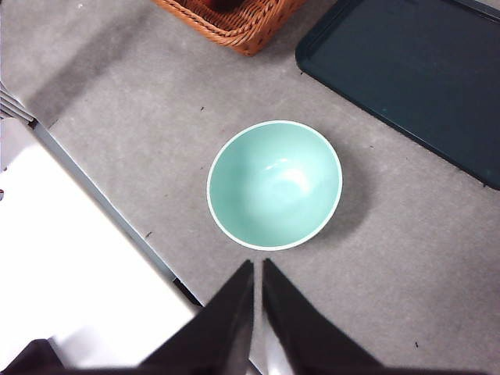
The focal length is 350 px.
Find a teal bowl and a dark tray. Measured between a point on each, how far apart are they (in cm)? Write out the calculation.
Teal bowl: pixel (274, 184), depth ≈ 35.8 cm
Dark tray: pixel (414, 78), depth ≈ 36.0 cm
Difference in the image plane ≈ 17.9 cm
Depth difference = 36.0 - 35.8 = 0.2 cm
Straight-line distance = √(difference in the image plane² + depth difference²) = √(17.9² + 0.2²) = 17.9 cm
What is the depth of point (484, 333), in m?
0.28
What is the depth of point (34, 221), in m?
0.42
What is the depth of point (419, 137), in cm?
33.2
